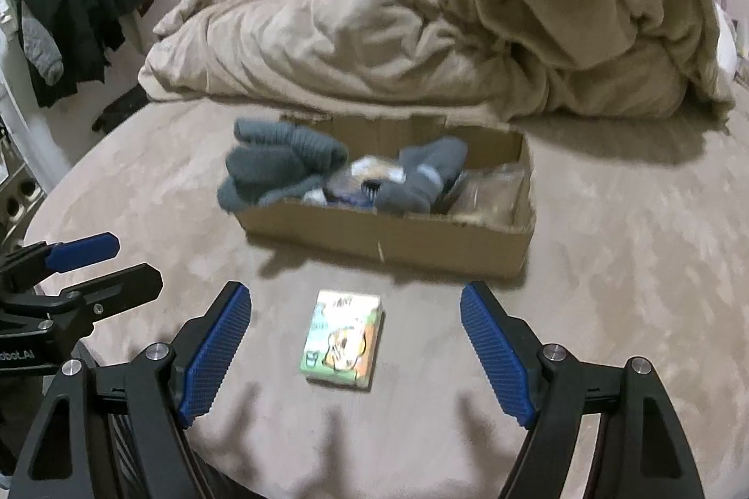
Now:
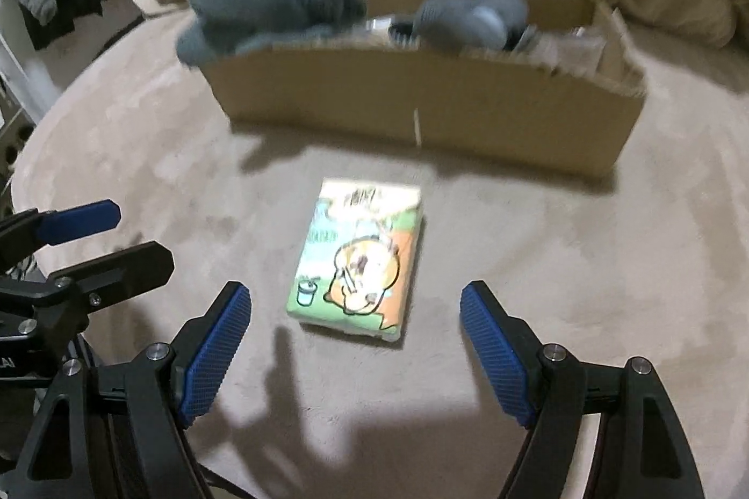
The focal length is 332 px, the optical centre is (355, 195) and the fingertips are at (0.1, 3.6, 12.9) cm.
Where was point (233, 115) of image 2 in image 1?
[249, 229]
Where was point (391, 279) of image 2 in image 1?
[361, 351]
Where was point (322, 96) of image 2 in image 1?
[316, 230]
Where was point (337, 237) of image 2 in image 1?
[328, 326]
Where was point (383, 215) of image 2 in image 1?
[356, 314]
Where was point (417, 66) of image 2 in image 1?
[377, 221]
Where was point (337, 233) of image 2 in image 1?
[328, 324]
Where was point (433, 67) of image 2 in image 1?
[388, 222]
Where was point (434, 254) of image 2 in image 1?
[389, 335]
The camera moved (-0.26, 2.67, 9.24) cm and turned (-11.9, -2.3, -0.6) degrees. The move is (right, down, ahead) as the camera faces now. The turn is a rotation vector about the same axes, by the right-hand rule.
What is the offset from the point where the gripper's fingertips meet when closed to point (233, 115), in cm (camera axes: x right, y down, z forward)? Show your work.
Match in image 1: (249, 229)
Lens distortion: too large to triangulate
Estimated depth ~ 22.7 cm
Right of the camera ~ -8.9 cm
Down from the camera ~ -5.9 cm
From the fingertips = (right, down, depth) - fingertips = (-8.9, -5.9, 22.7) - (0.1, 3.6, 12.9) = (-9.0, -9.5, 9.8) cm
Would the fingertips close on that exact spot? no
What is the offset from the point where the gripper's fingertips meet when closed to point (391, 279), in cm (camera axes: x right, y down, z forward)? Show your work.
Match in image 1: (361, 351)
Lens distortion: small
Corrected for the turn = (361, 351) rotated by (11.9, 2.3, 0.6) degrees = (372, 274)
Disparity in x = 372 - 391 = -19 px
Pixels from centre = 372 - 355 = 17 px
Depth = (focal length * move right - pixels from centre * move ahead) / disparity = (332 * (-0.26) - 17 * 9.24) / (-19) = (-86.32 - 157.08) / (-19) = -243.4 / (-19) = 12.8 cm
Right of the camera = (x - centre x) * depth / focal length = (391 - 355) * 12.8 / 332 = 1.4 cm
Down from the camera = (y - centre y) * depth / focal length = (279 - 195) * 12.8 / 332 = 3.2 cm
From the fingertips = (right, down, depth) - fingertips = (1.4, 3.2, 12.8) - (0.1, 3.6, 12.9) = (1.3, -0.4, -0.1) cm
Would the fingertips close on that exact spot? yes
